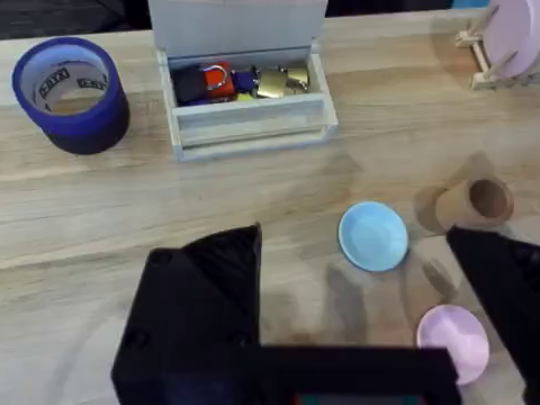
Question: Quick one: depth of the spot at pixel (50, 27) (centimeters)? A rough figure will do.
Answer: 139 centimeters

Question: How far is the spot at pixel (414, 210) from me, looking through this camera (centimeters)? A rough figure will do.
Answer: 48 centimeters

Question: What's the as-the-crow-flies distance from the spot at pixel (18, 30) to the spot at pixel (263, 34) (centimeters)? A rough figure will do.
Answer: 131 centimeters

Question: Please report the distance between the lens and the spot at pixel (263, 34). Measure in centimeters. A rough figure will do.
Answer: 45 centimeters

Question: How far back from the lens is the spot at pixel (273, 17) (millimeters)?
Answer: 434 millimeters

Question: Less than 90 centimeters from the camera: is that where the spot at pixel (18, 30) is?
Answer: nope

